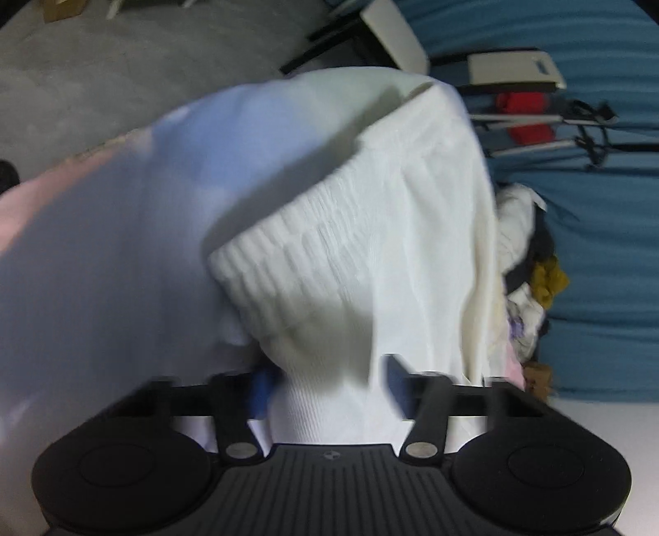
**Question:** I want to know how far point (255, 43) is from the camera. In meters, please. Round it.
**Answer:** 0.96

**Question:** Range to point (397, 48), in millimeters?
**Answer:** 946

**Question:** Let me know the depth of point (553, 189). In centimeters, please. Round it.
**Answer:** 119

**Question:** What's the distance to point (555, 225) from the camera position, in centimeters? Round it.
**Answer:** 128

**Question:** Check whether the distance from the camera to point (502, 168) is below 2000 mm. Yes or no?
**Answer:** Yes

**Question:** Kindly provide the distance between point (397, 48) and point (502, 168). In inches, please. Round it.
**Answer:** 30

